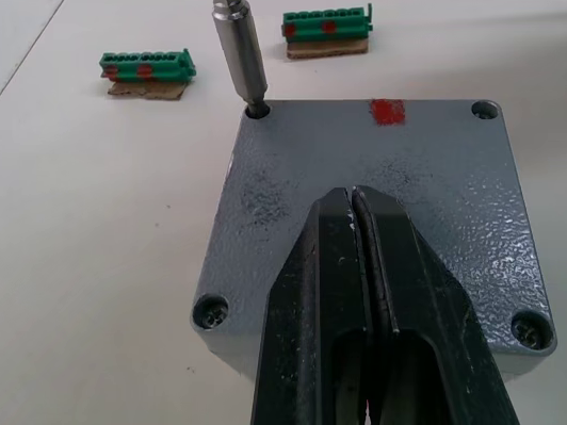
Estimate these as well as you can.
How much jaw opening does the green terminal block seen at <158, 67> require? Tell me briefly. Roughly 1.4 cm.
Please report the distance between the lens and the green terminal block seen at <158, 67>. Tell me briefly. About 20.2 cm.
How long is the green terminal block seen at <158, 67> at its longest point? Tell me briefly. About 4.5 cm, I think.
